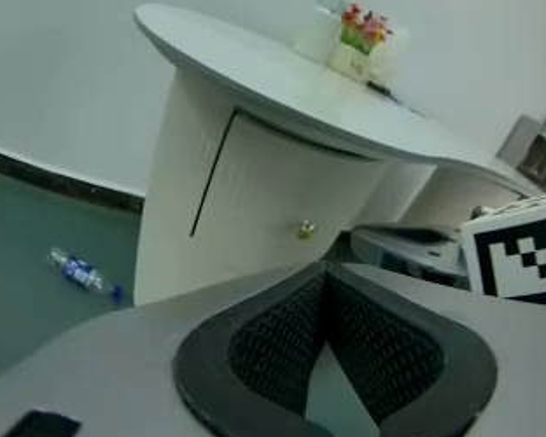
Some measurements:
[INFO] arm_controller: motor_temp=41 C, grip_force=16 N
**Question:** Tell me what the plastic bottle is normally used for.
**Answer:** It is normally used to hold a drink such as water.

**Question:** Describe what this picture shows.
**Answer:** A gripper with dark textured fingers is in front of a white curved desk with a cabinet, with flowers on top of the desk and a plastic bottle lying on the green floor.

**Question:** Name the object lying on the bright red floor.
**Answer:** The floor is green; a plastic bottle lies there.

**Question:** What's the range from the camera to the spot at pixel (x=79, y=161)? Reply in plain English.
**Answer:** Estimated at 81.9 centimetres.

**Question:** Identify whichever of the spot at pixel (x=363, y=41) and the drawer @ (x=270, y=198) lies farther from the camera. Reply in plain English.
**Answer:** The spot at pixel (x=363, y=41) is the farther one.

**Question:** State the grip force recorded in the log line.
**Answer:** The recorded grip force is 16 N.

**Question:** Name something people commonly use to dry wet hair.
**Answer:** A towel or hair dryer

